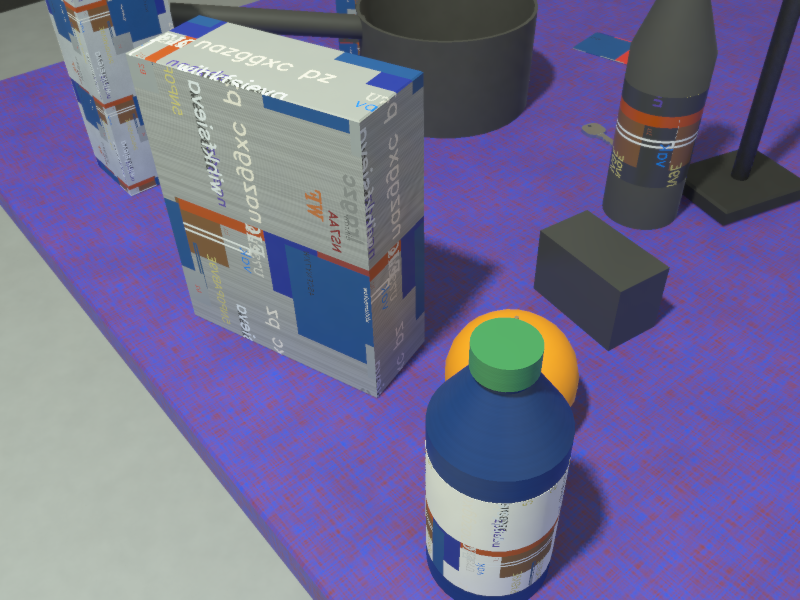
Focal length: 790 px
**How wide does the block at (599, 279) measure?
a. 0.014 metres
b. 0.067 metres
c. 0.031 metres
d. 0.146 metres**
b

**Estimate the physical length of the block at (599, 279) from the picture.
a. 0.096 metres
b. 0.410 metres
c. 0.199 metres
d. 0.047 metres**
a

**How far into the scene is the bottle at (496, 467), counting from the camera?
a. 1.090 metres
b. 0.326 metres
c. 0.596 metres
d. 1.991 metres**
b

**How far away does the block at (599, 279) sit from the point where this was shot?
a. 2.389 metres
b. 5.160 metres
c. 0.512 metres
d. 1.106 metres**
c

